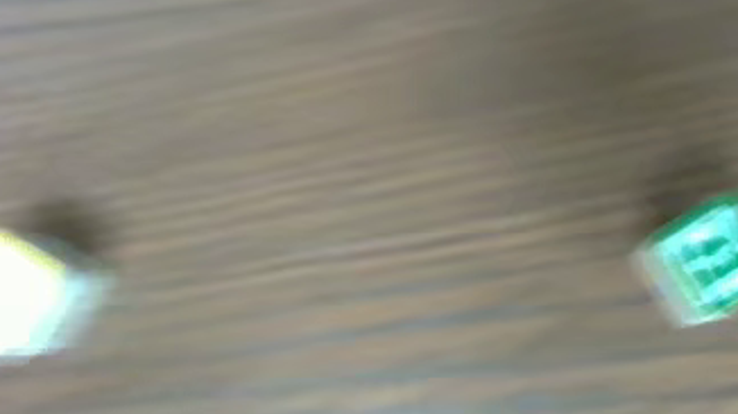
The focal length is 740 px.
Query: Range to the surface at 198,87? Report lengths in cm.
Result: 28.2 centimeters
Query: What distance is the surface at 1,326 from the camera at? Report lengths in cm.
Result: 24.9 centimeters
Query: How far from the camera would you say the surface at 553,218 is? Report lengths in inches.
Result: 9.6 inches
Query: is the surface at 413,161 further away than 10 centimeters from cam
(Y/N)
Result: Y
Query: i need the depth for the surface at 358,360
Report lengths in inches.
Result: 9.9 inches
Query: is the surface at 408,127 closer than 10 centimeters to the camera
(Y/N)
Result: N
